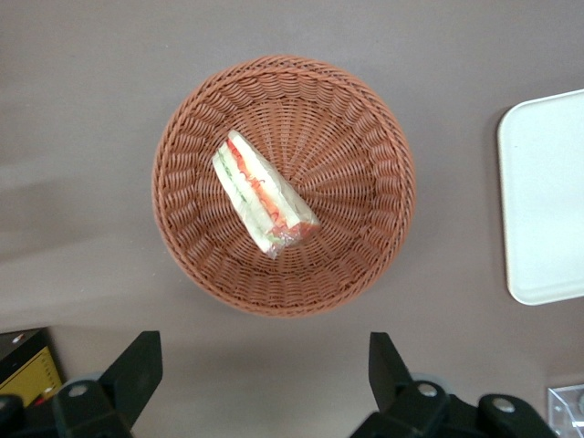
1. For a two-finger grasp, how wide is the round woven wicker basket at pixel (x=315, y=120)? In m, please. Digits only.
0.289
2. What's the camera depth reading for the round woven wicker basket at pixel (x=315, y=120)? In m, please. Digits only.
0.411
